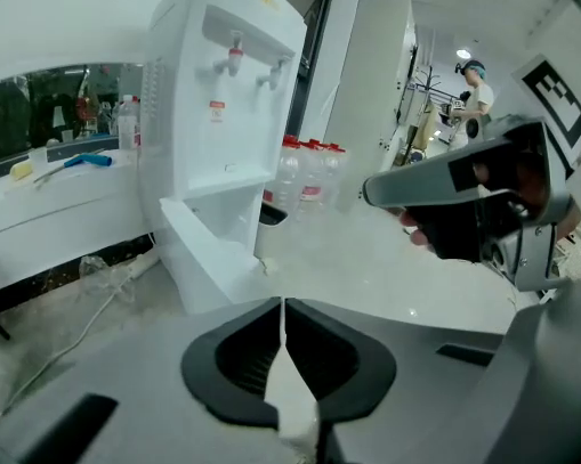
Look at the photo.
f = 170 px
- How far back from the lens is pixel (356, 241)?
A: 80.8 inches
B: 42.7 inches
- B
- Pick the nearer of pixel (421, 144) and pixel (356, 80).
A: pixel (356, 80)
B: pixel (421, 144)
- A
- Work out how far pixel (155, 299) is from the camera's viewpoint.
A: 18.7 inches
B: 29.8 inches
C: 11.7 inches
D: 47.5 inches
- A
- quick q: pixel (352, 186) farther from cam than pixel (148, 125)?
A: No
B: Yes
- B
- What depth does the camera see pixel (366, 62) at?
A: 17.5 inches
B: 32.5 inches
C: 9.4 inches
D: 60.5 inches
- B
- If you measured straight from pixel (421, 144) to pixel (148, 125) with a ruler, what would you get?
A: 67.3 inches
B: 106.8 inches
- B
